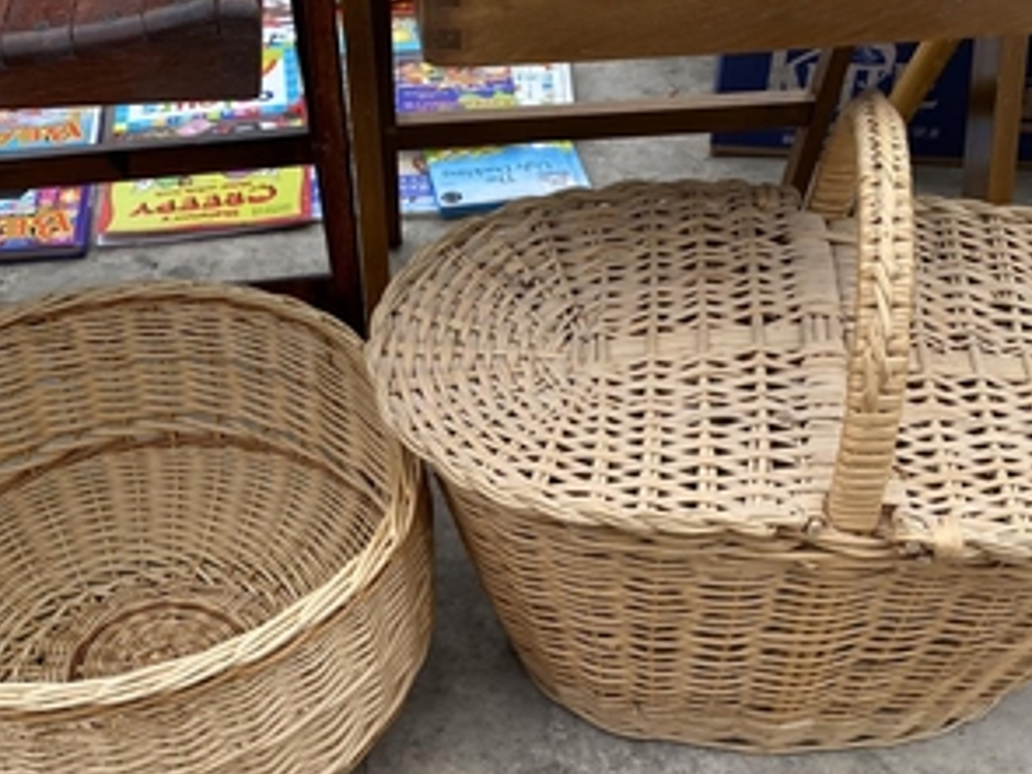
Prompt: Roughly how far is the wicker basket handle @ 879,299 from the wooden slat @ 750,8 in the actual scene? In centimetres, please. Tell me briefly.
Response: Roughly 16.2 cm in a straight line.

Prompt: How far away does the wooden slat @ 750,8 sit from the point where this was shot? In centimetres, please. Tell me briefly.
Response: Close to 110.4 cm.

